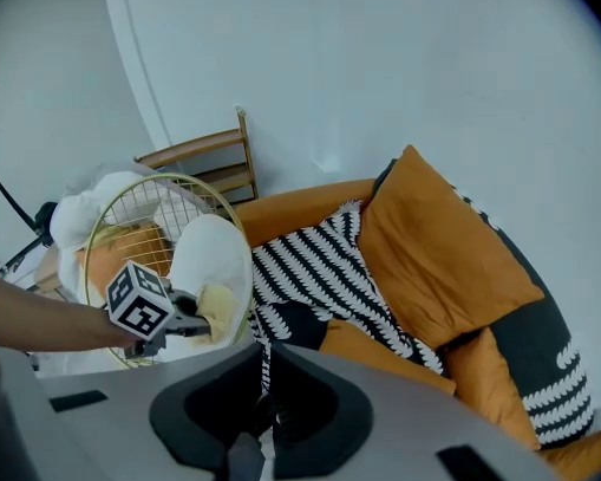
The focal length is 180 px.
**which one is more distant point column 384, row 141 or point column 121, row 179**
Point column 384, row 141 is further away.

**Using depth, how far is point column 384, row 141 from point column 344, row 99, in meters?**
They're about 0.382m apart.

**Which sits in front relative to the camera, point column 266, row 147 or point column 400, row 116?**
I'd say point column 400, row 116.

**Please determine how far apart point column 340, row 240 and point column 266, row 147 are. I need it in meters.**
I get 0.898m.

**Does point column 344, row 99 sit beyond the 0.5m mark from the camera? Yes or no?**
yes

